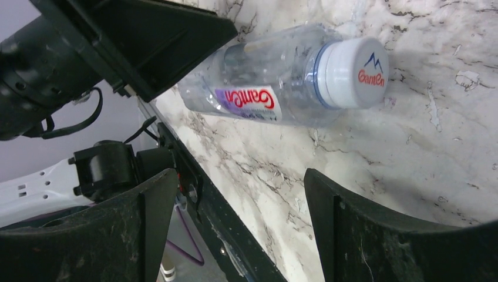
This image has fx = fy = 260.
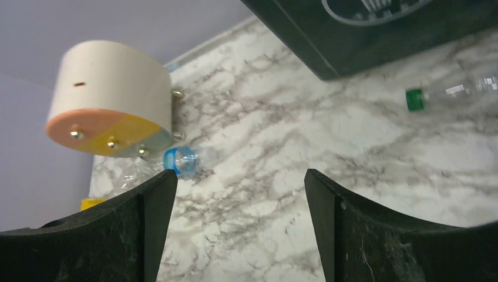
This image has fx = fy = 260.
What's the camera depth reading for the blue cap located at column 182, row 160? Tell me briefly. The camera is separated from the blue cap located at column 182, row 160 by 54.1 cm.
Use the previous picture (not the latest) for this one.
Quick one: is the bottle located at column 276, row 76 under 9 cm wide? Yes.
